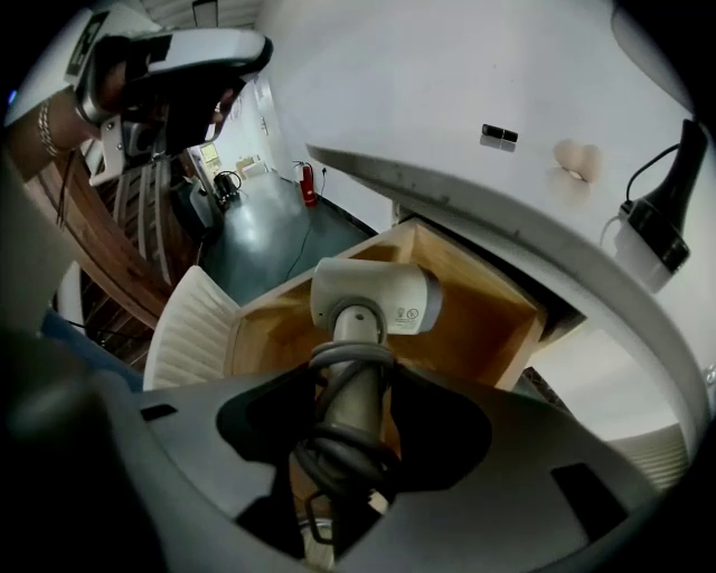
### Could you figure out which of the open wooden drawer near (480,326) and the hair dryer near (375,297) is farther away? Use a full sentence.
Of the open wooden drawer near (480,326) and the hair dryer near (375,297), the camera is farther from the open wooden drawer.

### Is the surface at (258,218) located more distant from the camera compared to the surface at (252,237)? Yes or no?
yes

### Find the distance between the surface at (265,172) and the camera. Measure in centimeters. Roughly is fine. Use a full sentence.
The image puts the surface at (265,172) at a depth of 372 cm.

